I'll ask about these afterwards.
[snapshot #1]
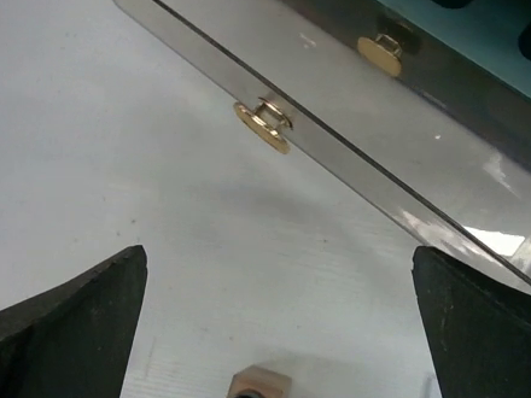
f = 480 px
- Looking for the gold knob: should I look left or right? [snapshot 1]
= right
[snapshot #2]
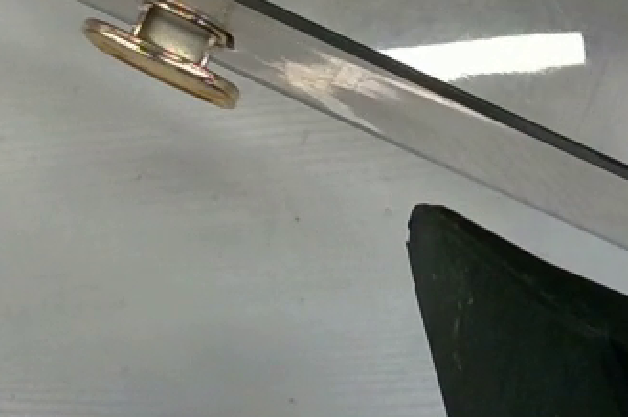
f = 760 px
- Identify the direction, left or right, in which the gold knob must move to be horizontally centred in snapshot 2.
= right
